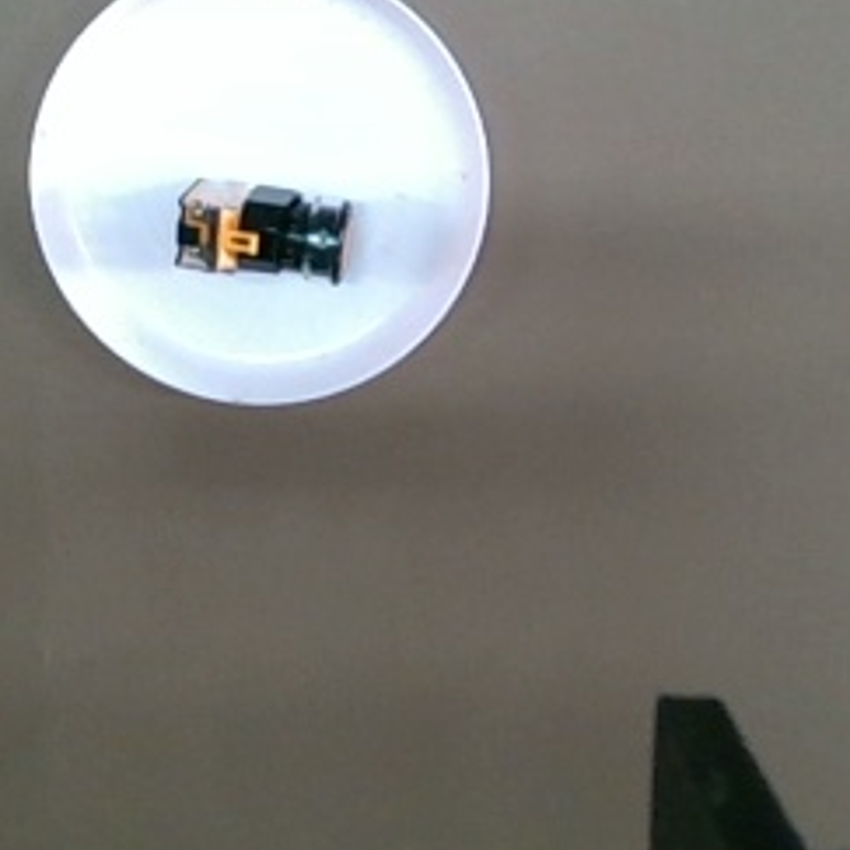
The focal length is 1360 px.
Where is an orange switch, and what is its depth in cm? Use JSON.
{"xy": [257, 232], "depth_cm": 53.0}
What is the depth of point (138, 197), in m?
0.56
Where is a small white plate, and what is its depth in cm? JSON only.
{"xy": [281, 75], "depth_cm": 55.6}
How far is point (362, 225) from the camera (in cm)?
56.8
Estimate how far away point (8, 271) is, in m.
0.57
